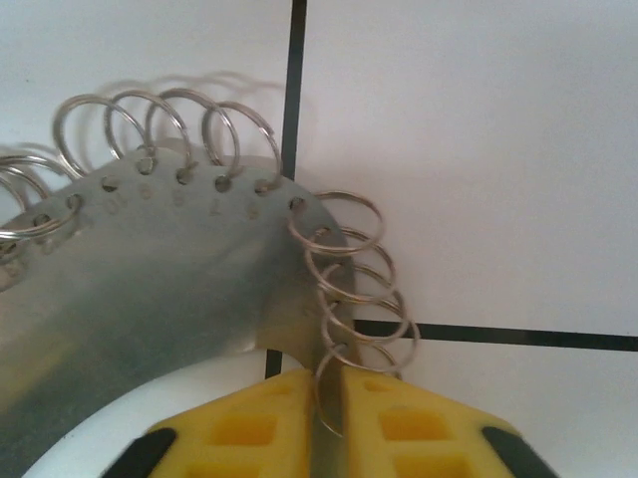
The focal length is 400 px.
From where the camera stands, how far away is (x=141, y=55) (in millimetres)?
102

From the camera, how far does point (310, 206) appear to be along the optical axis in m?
0.099

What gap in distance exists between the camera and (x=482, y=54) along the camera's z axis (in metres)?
0.105

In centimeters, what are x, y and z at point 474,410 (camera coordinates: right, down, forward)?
(2.7, 3.0, 6.9)

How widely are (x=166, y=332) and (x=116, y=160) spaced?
45 mm

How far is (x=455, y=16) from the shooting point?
0.344ft

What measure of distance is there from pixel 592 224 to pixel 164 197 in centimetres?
11.1

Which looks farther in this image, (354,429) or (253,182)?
(253,182)

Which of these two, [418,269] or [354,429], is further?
[418,269]

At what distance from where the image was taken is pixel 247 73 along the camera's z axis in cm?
10.3

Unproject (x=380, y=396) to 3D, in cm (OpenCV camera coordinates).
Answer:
(1.2, 2.9, 7.4)

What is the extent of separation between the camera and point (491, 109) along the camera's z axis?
0.104 meters

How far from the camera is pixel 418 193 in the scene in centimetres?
10.2

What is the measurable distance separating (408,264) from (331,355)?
30 mm

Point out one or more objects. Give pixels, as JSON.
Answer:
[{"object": "keyring", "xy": [183, 177]}]

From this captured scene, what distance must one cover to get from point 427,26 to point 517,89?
0.029 metres

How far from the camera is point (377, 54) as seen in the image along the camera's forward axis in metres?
0.104
